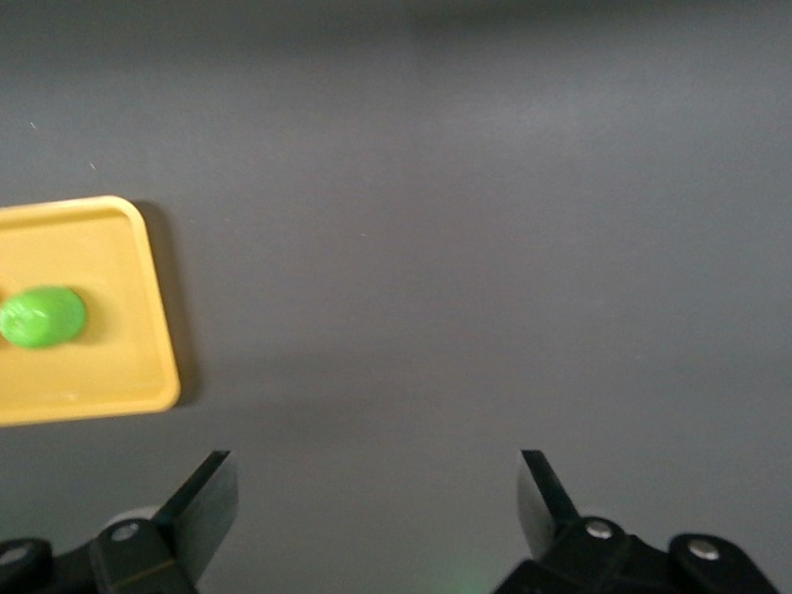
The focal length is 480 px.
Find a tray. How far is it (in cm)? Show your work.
Pixel: (125, 373)
Edges: (70, 201), (91, 416)
Apparent span = sqrt((91 - 70)^2 + (416 - 201)^2) = 216 px
Real span ≈ 26.7 cm
Depth = focal length * real span / apparent span = 480 * 26.7 / 216 = 59.3 cm
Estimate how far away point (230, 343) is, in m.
0.60
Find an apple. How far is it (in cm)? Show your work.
Pixel: (43, 317)
Edges: (43, 287), (43, 347)
Apparent span = 347 - 287 = 60 px
Real span ≈ 7.1 cm
Depth = focal length * real span / apparent span = 480 * 7.1 / 60 = 56.8 cm
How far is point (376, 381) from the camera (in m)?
0.60
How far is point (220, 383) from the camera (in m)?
0.61
